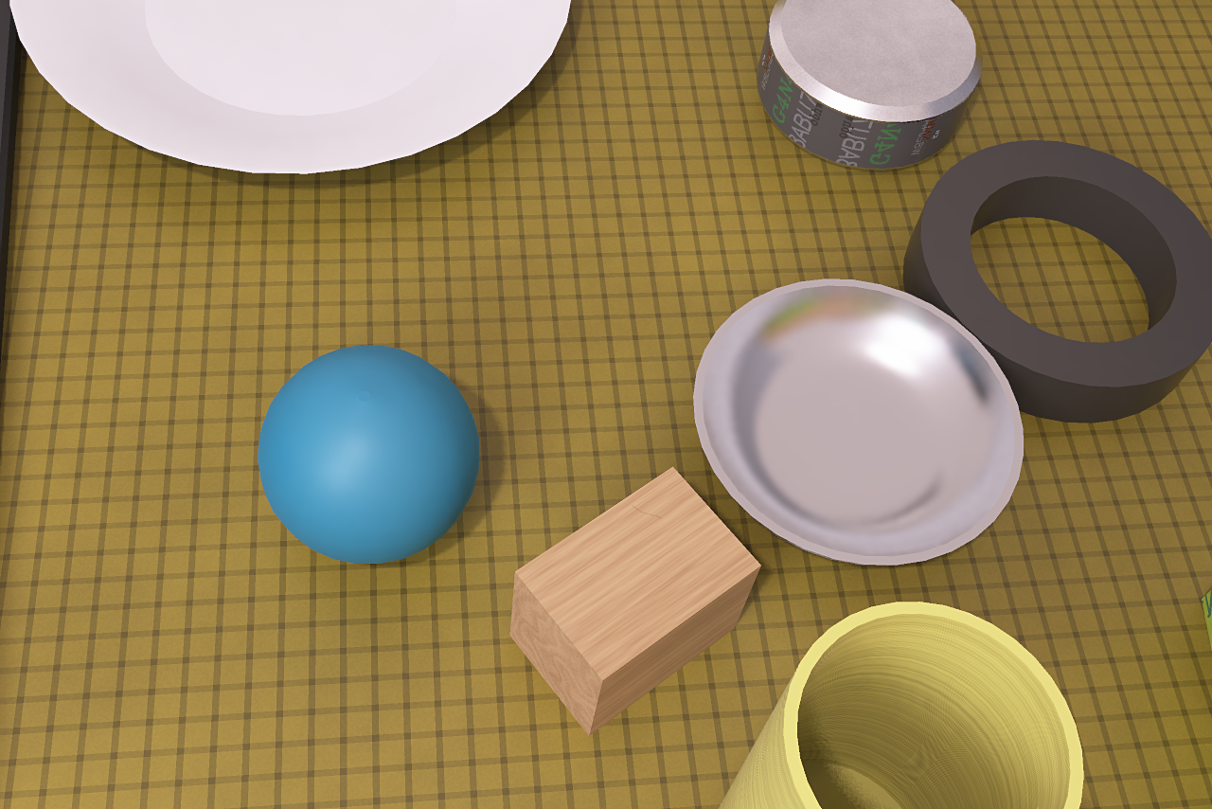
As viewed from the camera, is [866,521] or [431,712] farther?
[866,521]

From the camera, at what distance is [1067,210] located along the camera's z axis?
0.540 meters

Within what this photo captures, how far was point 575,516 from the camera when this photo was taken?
45.8 centimetres

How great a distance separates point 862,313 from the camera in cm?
49.3

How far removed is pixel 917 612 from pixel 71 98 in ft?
1.171

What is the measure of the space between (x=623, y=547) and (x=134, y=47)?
295mm

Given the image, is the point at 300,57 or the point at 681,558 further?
the point at 300,57

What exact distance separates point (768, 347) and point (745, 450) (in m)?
0.041

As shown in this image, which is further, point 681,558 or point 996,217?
point 996,217

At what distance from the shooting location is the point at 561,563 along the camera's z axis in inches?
15.66

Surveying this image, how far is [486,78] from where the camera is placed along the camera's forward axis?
0.537 m

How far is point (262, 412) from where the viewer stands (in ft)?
1.537

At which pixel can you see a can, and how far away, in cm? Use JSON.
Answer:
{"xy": [868, 78], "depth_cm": 52.9}

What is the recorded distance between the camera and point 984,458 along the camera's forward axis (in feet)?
1.536

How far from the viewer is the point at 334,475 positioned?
0.393 meters

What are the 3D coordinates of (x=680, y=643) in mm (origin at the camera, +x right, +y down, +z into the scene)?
(22, 70, 409)

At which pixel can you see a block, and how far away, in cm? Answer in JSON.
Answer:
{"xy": [631, 599], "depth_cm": 39.4}

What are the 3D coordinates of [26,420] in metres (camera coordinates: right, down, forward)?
(-0.191, 0.005, 0.459)

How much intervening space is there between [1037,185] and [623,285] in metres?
0.163
